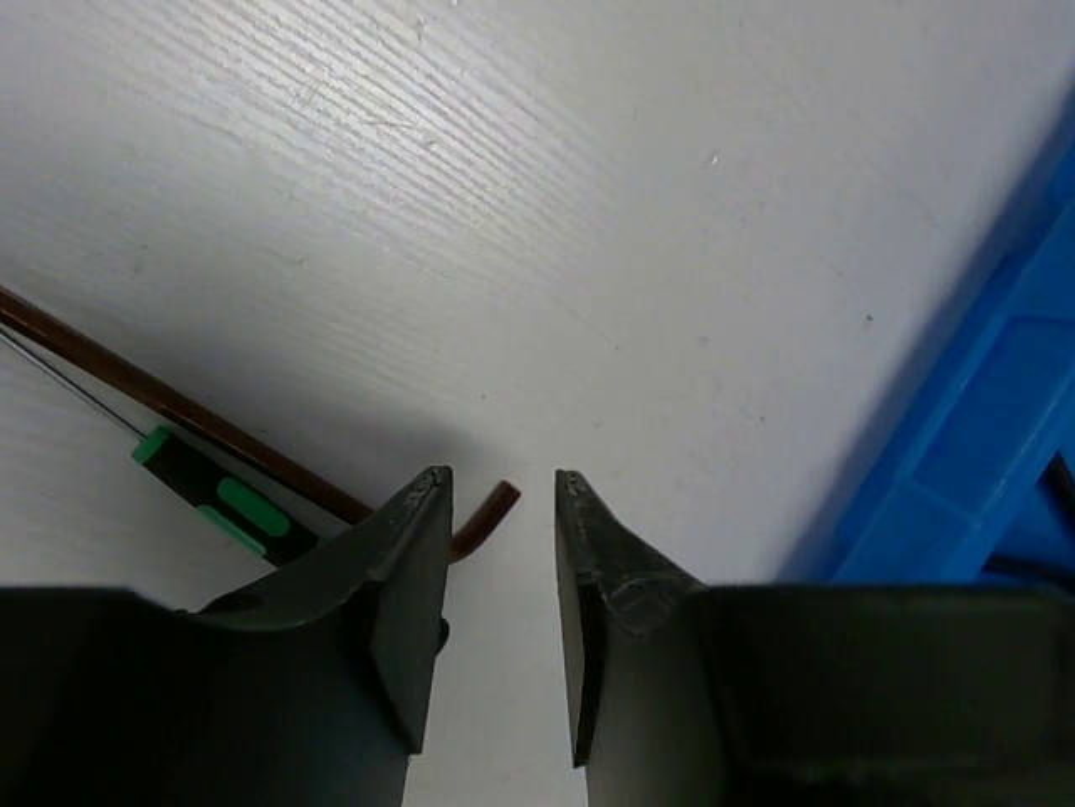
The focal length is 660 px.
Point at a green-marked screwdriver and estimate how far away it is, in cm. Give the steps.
Pixel: (225, 500)
Edges: (139, 462), (165, 427)
Size in the image = √((165 - 139)² + (462 - 427)²) = 44 px
Real size ≈ 1.0 cm
Depth = focal length × real size / size in the image = 660 × 1.0 / 44 = 15.0 cm
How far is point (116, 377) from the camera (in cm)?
15.1
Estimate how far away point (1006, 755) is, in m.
0.03
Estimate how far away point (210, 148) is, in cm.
14.7
